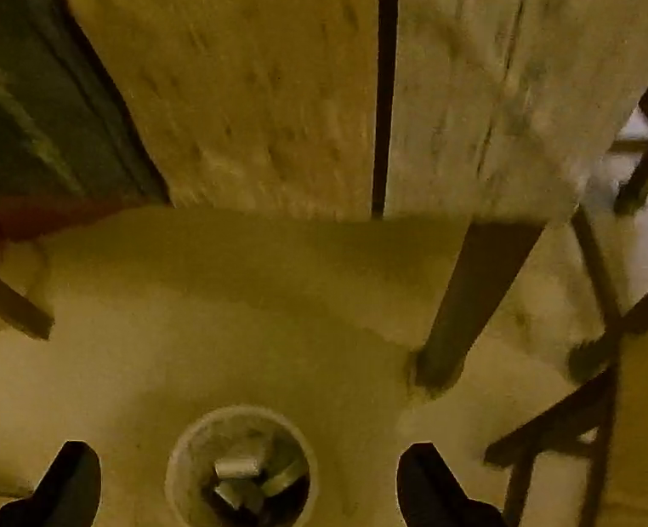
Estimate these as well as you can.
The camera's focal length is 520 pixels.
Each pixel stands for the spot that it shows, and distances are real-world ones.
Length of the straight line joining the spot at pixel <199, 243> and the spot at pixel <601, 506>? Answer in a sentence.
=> The 3D distance between the spot at pixel <199, 243> and the spot at pixel <601, 506> comes to 743 mm.
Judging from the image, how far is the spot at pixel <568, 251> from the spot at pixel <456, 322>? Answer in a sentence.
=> In the real scene, the spot at pixel <568, 251> and the spot at pixel <456, 322> are separated by 441 mm, point to point.
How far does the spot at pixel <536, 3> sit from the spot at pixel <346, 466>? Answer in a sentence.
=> In the real scene, the spot at pixel <346, 466> and the spot at pixel <536, 3> are separated by 668 mm, point to point.
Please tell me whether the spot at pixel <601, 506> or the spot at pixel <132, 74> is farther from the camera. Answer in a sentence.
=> Of the spot at pixel <601, 506> and the spot at pixel <132, 74>, the more remote from the camera is the spot at pixel <601, 506>.
